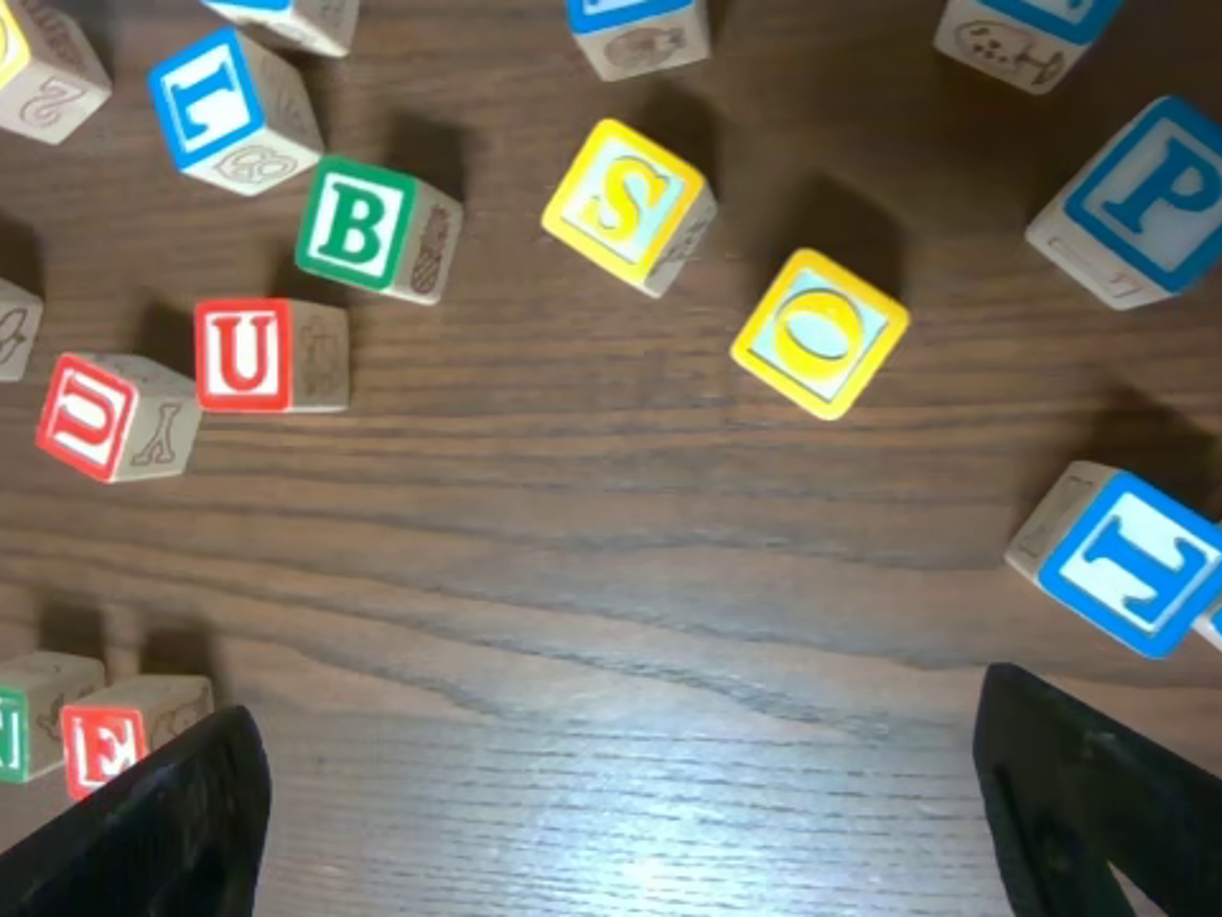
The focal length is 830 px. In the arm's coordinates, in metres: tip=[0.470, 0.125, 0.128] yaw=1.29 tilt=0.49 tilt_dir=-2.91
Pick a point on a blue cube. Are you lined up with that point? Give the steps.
Blue cube: at (1116, 548)
Where the gripper would land: (720, 580)
Error right in the picture ≈ 0.086 m
Error up in the picture ≈ 0.015 m
Picture right, in the arm's axes = (cos(yaw), sin(yaw)) = (cos(1.29), sin(1.29)) = (0.277, 0.961)
Picture up, in the arm's axes = (-sin(yaw), cos(yaw)) = (-0.961, 0.277)
Move = error right × picture right + error up × picture up = 0.086 × (0.277, 0.961) + 0.015 × (-0.961, 0.277) = (0.009, 0.087) m
New position = tip + move = (0.470, 0.125) + (0.009, 0.087) = (0.479, 0.212) m
Length of the move = √(0.009² + 0.087²) = 0.087 m
Lined up (within 0.02 m)? 0.087 ≥ 0.02, so no
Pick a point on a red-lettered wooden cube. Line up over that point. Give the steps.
Red-lettered wooden cube: at (273, 342)
Where the gripper would land: (720, 580)
Error right in the picture ≈ -0.116 m
Error up in the picture ≈ 0.062 m
Picture right, in the arm's axes = (cos(yaw), sin(yaw)) = (cos(1.29), sin(1.29)) = (0.277, 0.961)
Picture up, in the arm's axes = (-sin(yaw), cos(yaw)) = (-0.961, 0.277)
Move = error right × picture right + error up × picture up = -0.116 × (0.277, 0.961) + 0.062 × (-0.961, 0.277) = (-0.092, -0.094) m
New position = tip + move = (0.470, 0.125) + (-0.092, -0.094) = (0.378, 0.031) m
Length of the move = √((-0.092)² + (-0.094)²) = 0.132 m
Lined up before the move (within 0.02 m)? 0.132 ≥ 0.02, so no
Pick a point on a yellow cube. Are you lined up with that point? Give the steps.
Yellow cube: at (826, 327)
Where the gripper would land: (720, 580)
Error right in the picture ≈ 0.026 m
Error up in the picture ≈ 0.063 m
Picture right, in the arm's axes = (cos(yaw), sin(yaw)) = (cos(1.29), sin(1.29)) = (0.277, 0.961)
Picture up, in the arm's axes = (-sin(yaw), cos(yaw)) = (-0.961, 0.277)
Move = error right × picture right + error up × picture up = 0.026 × (0.277, 0.961) + 0.063 × (-0.961, 0.277) = (-0.053, 0.042) m
New position = tip + move = (0.470, 0.125) + (-0.053, 0.042) = (0.417, 0.167) m
Length of the move = √((-0.053)² + 0.042²) = 0.068 m
Lined up (within 0.02 m)? 0.068 ≥ 0.02, so no
